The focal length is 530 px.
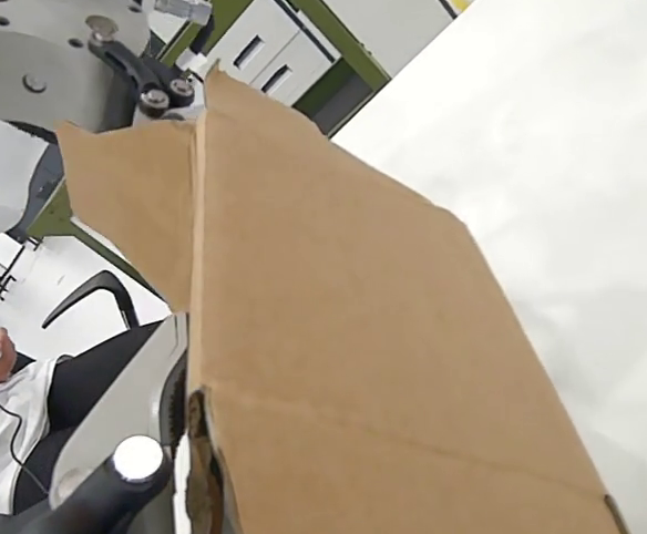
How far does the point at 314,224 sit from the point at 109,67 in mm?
115

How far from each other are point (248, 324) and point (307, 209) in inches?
1.56

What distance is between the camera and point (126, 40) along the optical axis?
192 mm

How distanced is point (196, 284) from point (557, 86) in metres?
0.355

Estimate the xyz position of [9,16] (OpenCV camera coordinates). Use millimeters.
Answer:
(-107, -88, 170)

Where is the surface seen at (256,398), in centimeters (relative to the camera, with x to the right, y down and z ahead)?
(-0.9, 1.8, 7.4)

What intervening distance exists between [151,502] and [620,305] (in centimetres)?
24.0

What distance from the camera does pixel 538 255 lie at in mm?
305

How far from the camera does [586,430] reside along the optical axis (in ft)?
0.758

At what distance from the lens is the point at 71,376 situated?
0.833 meters

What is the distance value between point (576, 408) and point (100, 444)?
8.50 inches

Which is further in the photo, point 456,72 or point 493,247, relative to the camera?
point 456,72

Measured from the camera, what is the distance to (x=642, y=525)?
0.643ft

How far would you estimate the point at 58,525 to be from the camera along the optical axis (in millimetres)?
68

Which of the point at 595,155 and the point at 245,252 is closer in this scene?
the point at 245,252

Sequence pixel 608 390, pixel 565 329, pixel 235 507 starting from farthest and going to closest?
pixel 565 329, pixel 608 390, pixel 235 507

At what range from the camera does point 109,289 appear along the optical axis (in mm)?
953

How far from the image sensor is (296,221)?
0.111m

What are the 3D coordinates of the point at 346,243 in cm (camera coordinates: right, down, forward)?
(0.5, -0.5, 11.4)

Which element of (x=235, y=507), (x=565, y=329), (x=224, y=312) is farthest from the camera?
(x=565, y=329)

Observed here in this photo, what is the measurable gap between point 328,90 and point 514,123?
826mm

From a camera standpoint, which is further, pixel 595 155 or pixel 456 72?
pixel 456 72

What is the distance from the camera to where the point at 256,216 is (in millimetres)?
106
